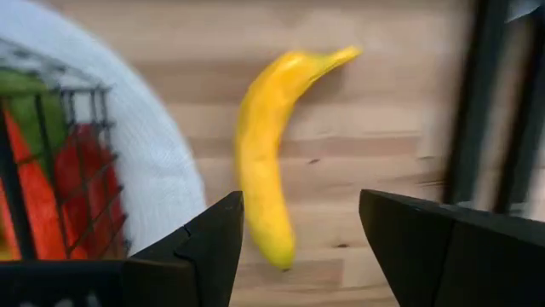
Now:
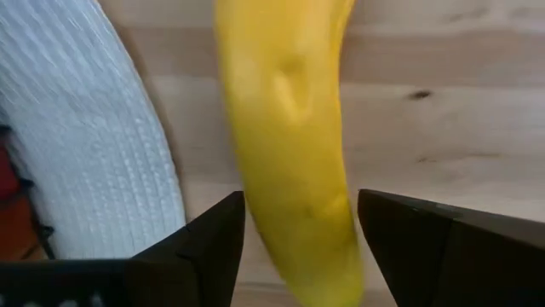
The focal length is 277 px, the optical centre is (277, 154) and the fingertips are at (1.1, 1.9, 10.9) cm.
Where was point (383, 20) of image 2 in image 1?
[294, 135]
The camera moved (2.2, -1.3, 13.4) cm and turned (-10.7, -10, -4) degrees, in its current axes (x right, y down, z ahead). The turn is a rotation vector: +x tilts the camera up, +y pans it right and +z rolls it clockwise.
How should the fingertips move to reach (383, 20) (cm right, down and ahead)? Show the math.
Same point in image 1: (294, 135)
Lens distortion: small
Without the rotation = (294, 135) rotated by (10.7, 10, 4) degrees = (348, 83)
Shift in y = 83 - 20 = 63 px
Pixels from centre = 83 - 154 = -71 px
Depth = (focal length * move down - pixels from centre * move ahead) / shift = (277 * (-1.3) - (-71) * 13.4) / 63 = (-360.1 - (-951.4)) / 63 = 591.3 / 63 = 9.4 cm
Right of the camera = (x - centre x) * depth / focal length = (383 - 277) * 9.4 / 277 = 3.6 cm
Down from the camera = (y - centre y) * depth / focal length = (20 - 154) * 9.4 / 277 = -4.5 cm
Offset = (right, down, depth) - fingertips = (3.6, -4.5, 9.4) - (1.1, 1.9, 10.9) = (2.5, -6.4, -1.5) cm
Between the fingers? no
